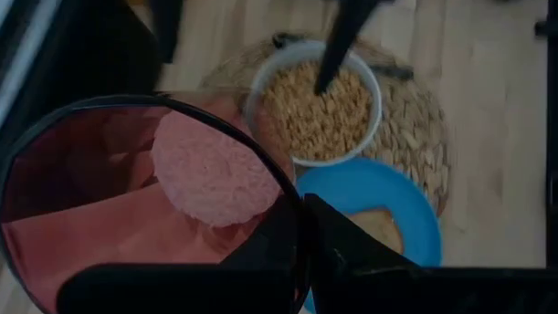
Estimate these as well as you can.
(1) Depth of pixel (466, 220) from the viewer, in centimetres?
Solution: Around 39.5 centimetres.
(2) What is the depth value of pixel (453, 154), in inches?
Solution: Around 16.1 inches.
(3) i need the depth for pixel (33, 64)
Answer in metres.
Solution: Around 0.254 metres.
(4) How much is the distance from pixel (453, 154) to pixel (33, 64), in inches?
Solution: Around 19.2 inches.
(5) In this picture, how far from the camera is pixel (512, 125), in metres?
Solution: Around 0.419 metres.
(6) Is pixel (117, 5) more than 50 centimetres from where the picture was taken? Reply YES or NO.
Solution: NO.
